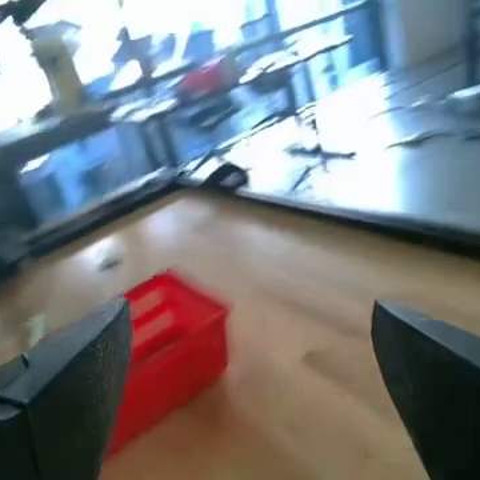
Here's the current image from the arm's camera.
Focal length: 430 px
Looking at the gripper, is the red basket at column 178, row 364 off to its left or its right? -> The red basket at column 178, row 364? left.
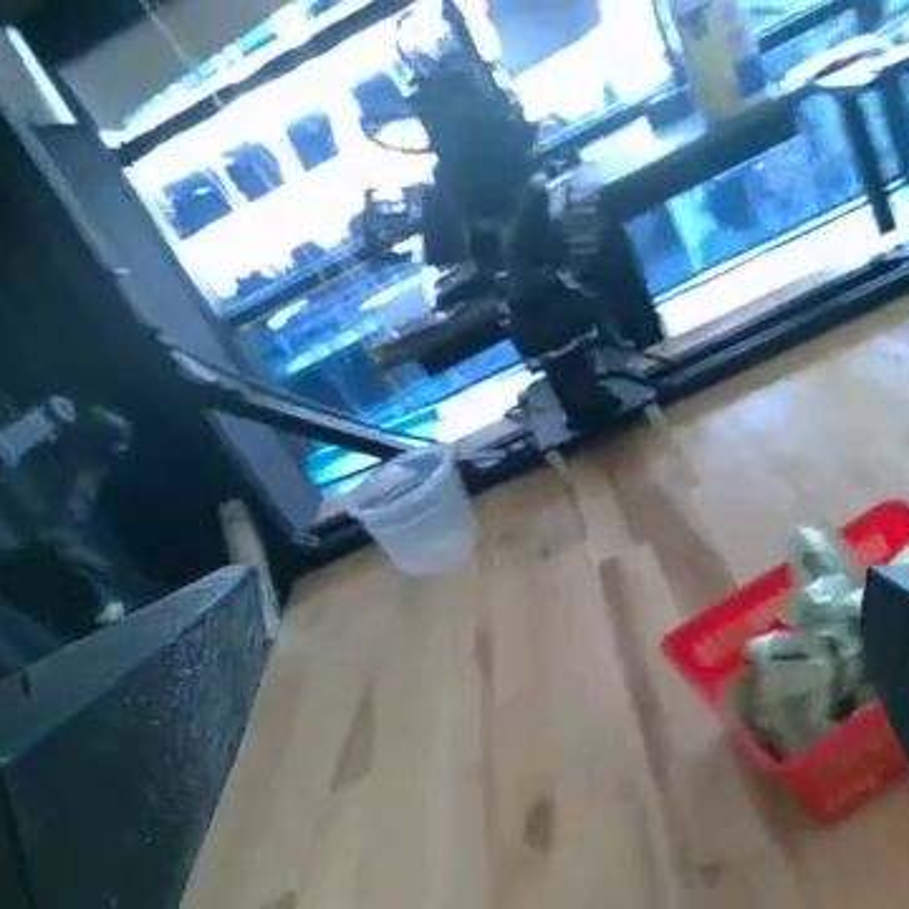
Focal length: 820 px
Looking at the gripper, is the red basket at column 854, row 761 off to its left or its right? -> The red basket at column 854, row 761? right.
